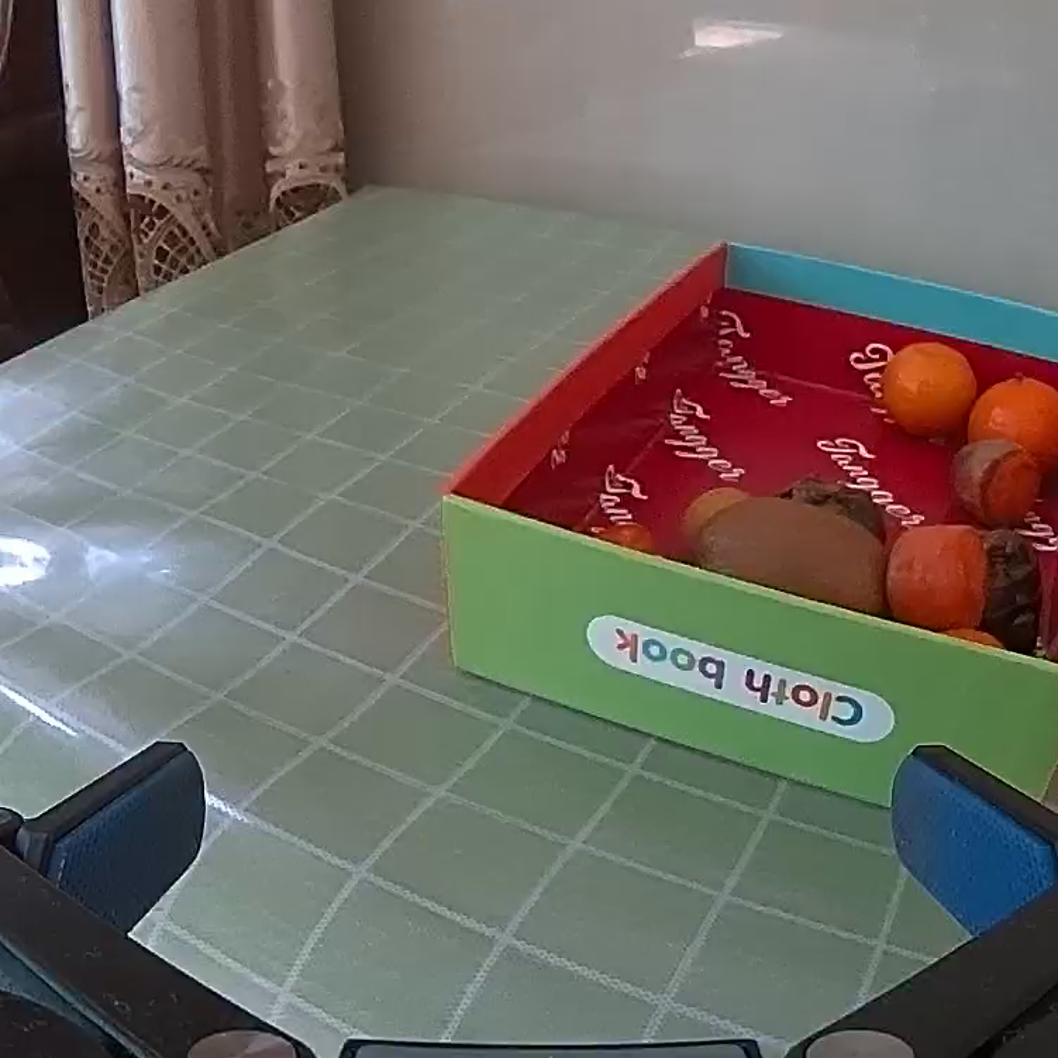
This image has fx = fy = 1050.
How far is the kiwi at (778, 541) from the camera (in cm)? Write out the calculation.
Actual size ≈ 5.1 cm
Opposite edges: (707, 523), (884, 570)
Size in pixels = √((884 - 707)² + (570 - 523)²) = 183 px
Distance = focal length · actual size / size in pixels = 1050 · 5.1 / 183 = 29.3 cm
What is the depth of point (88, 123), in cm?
68.3
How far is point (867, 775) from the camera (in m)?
0.247
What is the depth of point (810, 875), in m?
0.232
